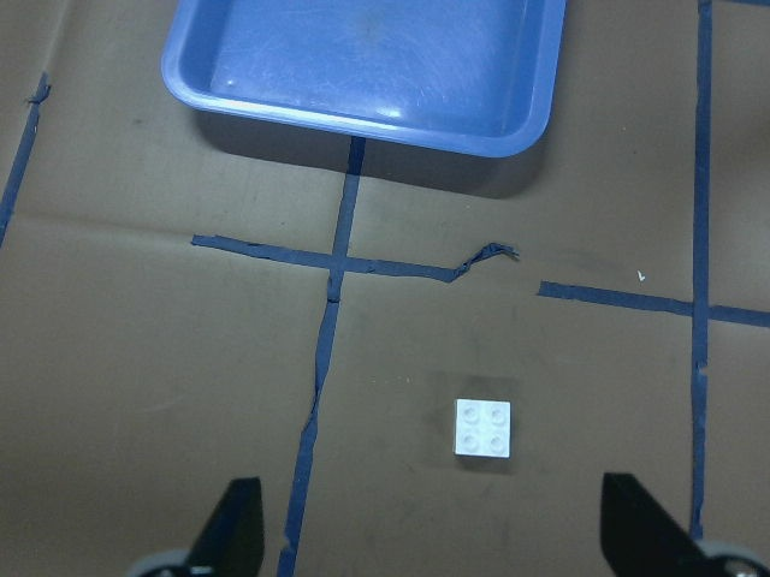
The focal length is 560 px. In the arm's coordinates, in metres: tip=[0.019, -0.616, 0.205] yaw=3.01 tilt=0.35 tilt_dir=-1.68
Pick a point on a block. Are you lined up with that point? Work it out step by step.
Block: at (483, 421)
Spot straight below the gripper: (412, 454)
Error right in the picture ≈ 0.041 m
Error up in the picture ≈ 0.020 m
Picture right, in the arm's axes = (cos(yaw), sin(yaw)) = (cos(3.01), sin(3.01)) = (-0.991, 0.131)
Picture up, in the arm's axes = (-sin(yaw), cos(yaw)) = (-0.131, -0.991)
Move = error right * picture right + error up * picture up = 0.041 * (-0.991, 0.131) + 0.020 * (-0.131, -0.991) = (-0.043, -0.014) m
New position = tip + move = (0.019, -0.616) + (-0.043, -0.014) = (-0.024, -0.630) m
Distance to move = sqrt((-0.043)^2 + (-0.014)^2) = 0.045 m
Lined up (within 0.02 m)? 0.045 >= 0.02, so no
